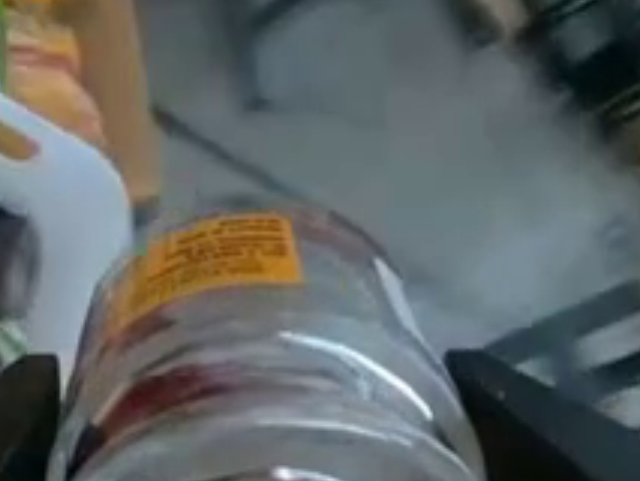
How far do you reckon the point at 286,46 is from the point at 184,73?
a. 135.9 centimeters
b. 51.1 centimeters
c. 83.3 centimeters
c. 83.3 centimeters
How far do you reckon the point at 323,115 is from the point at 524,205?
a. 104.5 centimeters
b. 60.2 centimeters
a. 104.5 centimeters
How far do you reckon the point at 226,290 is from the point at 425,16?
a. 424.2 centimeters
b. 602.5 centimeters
a. 424.2 centimeters
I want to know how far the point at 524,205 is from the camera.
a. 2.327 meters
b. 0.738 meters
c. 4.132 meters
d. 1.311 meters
c. 4.132 meters
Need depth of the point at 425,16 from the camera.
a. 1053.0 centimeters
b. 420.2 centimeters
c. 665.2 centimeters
b. 420.2 centimeters
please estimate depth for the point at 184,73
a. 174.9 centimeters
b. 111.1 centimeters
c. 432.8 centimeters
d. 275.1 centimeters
d. 275.1 centimeters
